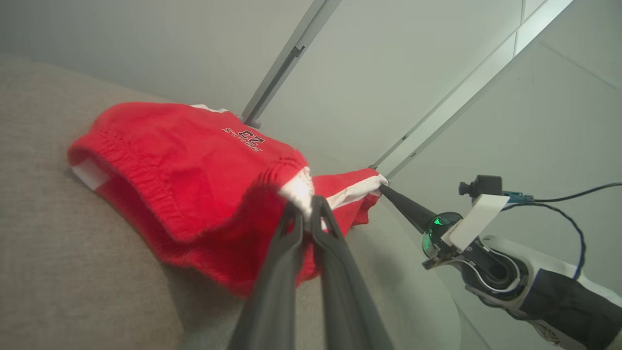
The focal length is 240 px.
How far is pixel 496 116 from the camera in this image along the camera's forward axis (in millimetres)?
1075

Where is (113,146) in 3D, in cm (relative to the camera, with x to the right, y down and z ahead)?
(-14.1, -2.8, 16.6)

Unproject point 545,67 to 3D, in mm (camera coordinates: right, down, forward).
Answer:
(1018, -510, 982)

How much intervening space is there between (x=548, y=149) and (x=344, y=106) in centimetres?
87.0

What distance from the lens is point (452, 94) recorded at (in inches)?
47.28

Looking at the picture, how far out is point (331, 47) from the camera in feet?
2.274

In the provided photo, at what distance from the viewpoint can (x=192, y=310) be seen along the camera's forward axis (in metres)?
0.148

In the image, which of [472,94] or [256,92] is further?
[472,94]

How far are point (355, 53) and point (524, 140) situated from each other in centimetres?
84.8

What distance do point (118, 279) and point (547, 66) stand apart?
4.996 feet

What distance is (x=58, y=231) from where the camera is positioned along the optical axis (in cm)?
12.7

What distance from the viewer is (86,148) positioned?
0.502 feet

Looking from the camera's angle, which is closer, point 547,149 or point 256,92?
point 256,92

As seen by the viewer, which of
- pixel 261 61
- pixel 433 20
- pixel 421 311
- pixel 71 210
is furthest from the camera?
pixel 433 20

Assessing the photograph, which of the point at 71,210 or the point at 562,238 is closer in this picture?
the point at 71,210

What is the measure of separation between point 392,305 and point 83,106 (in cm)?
42.8

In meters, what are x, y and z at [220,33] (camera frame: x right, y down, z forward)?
(-0.198, -0.330, 0.512)

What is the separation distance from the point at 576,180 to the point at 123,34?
1490 mm

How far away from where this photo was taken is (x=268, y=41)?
584 millimetres

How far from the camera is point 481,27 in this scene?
935 mm

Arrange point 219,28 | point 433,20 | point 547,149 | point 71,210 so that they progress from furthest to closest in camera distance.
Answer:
1. point 547,149
2. point 433,20
3. point 219,28
4. point 71,210

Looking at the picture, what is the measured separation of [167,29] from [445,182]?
121.1cm

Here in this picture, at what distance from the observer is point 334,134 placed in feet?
3.372
